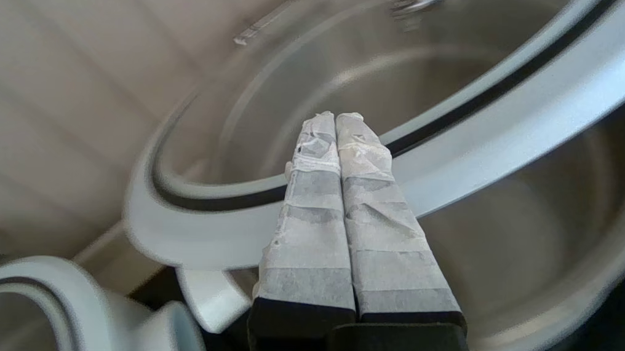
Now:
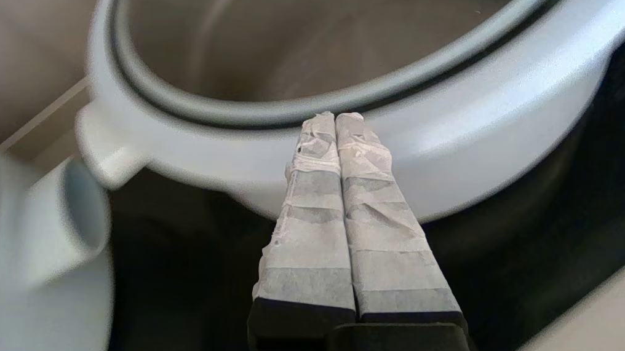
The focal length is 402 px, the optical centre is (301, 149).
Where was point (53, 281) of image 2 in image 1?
out of view
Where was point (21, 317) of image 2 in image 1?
out of view
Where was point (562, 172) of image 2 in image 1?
[598, 322]
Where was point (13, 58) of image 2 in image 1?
[94, 184]
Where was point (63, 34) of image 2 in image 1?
[137, 162]
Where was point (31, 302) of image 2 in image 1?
out of view
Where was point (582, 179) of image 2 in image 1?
[617, 330]
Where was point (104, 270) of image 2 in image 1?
out of view
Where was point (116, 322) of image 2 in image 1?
out of view
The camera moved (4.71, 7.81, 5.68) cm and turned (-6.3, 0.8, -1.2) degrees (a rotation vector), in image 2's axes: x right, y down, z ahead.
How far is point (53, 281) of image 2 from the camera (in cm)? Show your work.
Match in image 1: out of view, so can't triangulate
Estimated depth ~ 24.9 cm
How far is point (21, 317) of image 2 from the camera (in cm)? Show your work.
Match in image 1: out of view, so can't triangulate
Estimated depth ~ 22.5 cm
